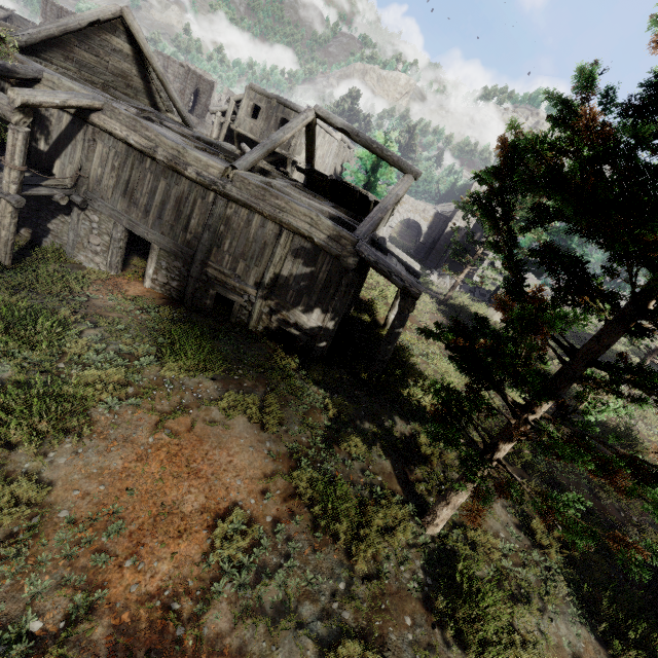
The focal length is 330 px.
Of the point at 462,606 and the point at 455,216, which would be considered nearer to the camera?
the point at 462,606

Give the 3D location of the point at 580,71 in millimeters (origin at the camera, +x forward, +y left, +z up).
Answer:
(3547, -2710, 2777)

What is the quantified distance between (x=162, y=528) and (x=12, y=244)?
10.3 meters

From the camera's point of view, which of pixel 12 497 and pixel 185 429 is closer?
pixel 12 497

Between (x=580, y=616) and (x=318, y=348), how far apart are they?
857 centimetres

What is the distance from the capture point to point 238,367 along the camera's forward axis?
359 inches

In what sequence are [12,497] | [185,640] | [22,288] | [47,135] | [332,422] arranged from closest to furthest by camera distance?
1. [185,640]
2. [12,497]
3. [332,422]
4. [22,288]
5. [47,135]

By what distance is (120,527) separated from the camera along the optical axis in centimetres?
504

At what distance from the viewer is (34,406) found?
17.9 ft

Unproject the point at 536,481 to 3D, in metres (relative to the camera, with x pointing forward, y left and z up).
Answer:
(9.55, -6.02, -4.43)

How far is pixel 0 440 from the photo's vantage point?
5.22 metres

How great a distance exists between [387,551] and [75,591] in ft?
15.9

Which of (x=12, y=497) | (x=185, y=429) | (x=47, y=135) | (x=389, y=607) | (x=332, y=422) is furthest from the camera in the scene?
(x=47, y=135)

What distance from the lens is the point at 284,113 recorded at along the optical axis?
23.2 meters

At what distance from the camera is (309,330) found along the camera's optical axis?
1095 cm

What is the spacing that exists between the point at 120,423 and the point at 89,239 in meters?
8.63

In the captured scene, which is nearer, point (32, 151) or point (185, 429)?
point (185, 429)

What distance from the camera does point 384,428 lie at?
909 centimetres

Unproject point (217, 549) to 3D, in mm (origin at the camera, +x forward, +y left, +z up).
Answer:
(5219, 1769, -3498)

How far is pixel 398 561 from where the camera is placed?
6.08 m

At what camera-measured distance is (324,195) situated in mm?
18188

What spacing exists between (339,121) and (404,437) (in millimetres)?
12027

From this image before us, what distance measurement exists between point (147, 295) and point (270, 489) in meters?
8.32
